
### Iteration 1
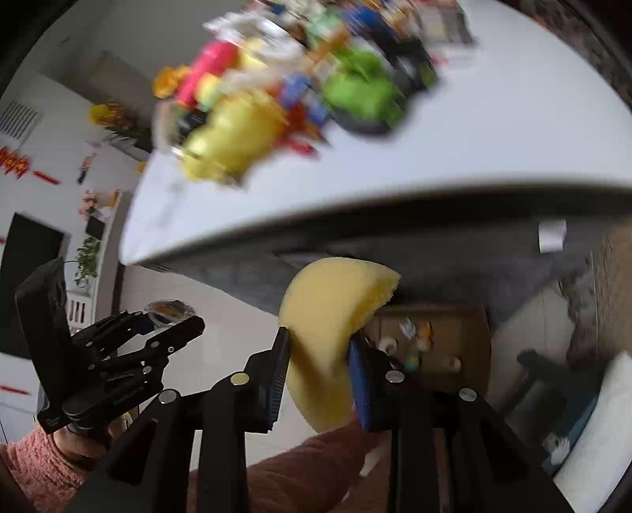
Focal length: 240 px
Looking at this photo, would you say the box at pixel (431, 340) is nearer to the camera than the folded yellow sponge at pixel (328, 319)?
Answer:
Nope.
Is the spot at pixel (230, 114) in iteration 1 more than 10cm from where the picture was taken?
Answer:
Yep.
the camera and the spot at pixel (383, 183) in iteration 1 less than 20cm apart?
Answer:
Yep.

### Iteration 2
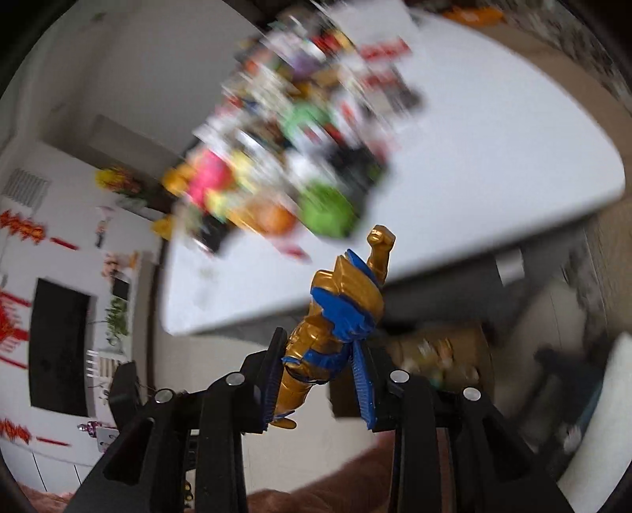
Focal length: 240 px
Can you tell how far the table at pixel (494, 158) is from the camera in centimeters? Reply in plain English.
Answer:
It's 16.6cm away.
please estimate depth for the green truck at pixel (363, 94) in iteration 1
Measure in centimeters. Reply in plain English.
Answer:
I'd say 11.3cm.

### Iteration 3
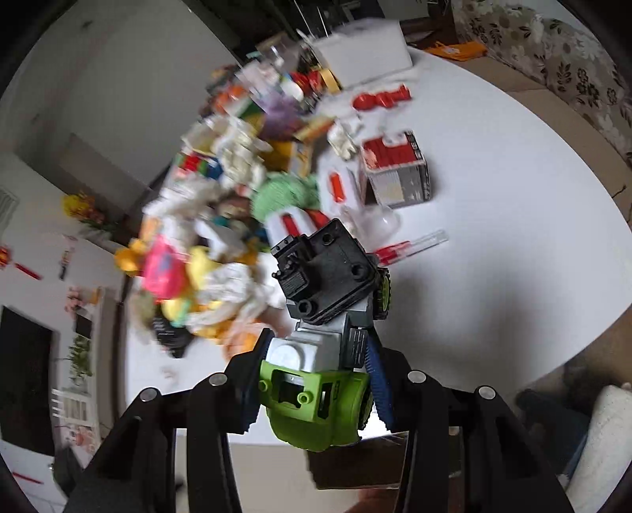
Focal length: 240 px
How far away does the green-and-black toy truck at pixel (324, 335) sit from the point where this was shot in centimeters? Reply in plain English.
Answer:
Estimated at 9.4cm.

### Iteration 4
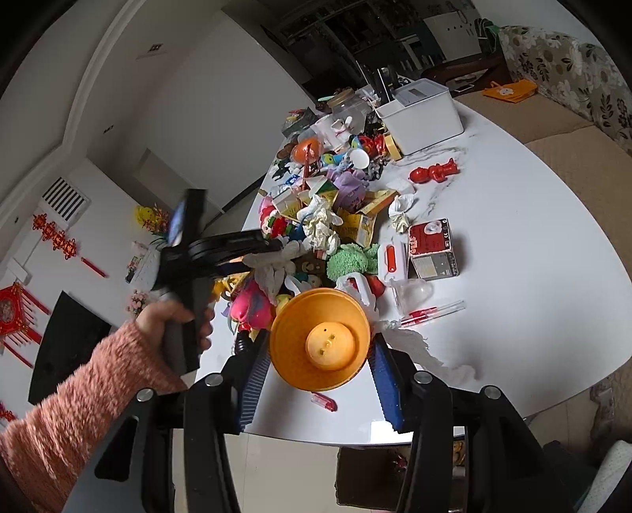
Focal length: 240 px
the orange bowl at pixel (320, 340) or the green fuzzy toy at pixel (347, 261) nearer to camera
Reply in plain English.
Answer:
The nearer one is the orange bowl.
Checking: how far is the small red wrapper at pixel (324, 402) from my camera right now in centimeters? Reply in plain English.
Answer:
The camera is 27.9cm from the small red wrapper at pixel (324, 402).
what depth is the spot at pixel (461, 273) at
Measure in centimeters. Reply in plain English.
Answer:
Estimated at 26.1cm.

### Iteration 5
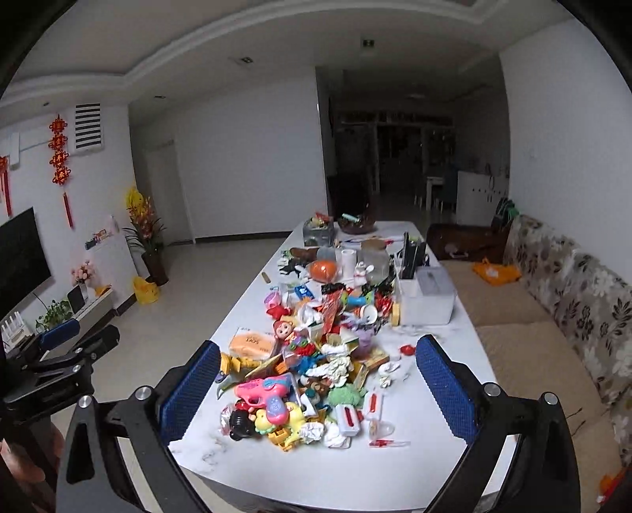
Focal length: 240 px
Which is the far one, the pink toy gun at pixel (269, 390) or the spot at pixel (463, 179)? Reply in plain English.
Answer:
It would be the spot at pixel (463, 179).
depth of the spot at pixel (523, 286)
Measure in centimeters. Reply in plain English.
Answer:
133.4cm from the camera.
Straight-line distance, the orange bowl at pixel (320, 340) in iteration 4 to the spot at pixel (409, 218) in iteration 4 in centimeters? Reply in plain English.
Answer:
Straight line: 30.6cm.
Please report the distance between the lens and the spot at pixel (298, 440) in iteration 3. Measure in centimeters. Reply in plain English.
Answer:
That's 8.1cm.

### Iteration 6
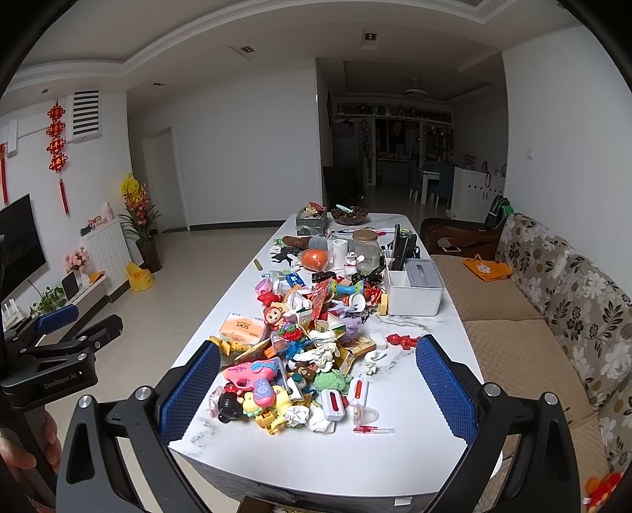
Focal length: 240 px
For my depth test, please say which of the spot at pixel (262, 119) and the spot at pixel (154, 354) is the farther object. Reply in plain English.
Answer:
The spot at pixel (262, 119), I'd say.
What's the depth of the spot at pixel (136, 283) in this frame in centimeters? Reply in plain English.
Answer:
Depth: 222.0cm.
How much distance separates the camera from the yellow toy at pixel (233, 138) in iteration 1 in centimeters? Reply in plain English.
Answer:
The yellow toy at pixel (233, 138) in iteration 1 sits about 15.5cm away.
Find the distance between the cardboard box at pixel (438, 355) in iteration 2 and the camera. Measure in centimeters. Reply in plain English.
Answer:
It's 75.6cm away.
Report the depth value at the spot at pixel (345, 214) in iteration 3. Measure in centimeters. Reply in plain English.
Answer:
22.1cm from the camera.
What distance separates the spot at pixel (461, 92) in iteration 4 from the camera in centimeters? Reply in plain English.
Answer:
Maybe 114.6cm.
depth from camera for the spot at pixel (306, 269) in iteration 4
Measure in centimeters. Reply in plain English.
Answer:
The spot at pixel (306, 269) in iteration 4 sits about 36.9cm away.
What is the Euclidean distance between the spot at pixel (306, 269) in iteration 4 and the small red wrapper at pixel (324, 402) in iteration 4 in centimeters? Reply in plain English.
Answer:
About 19.4cm, straight-line.
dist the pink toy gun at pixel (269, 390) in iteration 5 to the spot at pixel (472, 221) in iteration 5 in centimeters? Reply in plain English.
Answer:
I'd say 383.3cm.
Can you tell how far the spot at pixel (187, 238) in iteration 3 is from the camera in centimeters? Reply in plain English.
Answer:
22.0cm, roughly.
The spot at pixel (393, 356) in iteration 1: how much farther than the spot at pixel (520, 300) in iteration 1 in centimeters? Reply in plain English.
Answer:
I'd say 44.1cm.
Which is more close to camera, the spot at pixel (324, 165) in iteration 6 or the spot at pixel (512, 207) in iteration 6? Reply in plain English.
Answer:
the spot at pixel (512, 207) in iteration 6
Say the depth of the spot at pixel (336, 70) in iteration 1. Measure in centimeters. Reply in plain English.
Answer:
I'd estimate 11.3cm.
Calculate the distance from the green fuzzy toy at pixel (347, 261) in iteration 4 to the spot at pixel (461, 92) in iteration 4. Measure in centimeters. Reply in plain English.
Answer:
Estimated: 182.4cm.
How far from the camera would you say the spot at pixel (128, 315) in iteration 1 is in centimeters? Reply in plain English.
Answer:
18.8cm.
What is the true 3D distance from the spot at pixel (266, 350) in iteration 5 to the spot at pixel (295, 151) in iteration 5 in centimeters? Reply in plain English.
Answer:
Estimated: 318.5cm.
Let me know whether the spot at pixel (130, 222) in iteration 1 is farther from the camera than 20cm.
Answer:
Yep.
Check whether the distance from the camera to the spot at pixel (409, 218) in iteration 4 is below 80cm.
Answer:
Yep.
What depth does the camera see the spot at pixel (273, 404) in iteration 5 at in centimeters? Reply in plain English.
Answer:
Somewhere near 38.9cm.
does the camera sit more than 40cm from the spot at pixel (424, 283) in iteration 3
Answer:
Nope.
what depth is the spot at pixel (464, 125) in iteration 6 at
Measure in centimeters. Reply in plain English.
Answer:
Looks like 424.1cm.
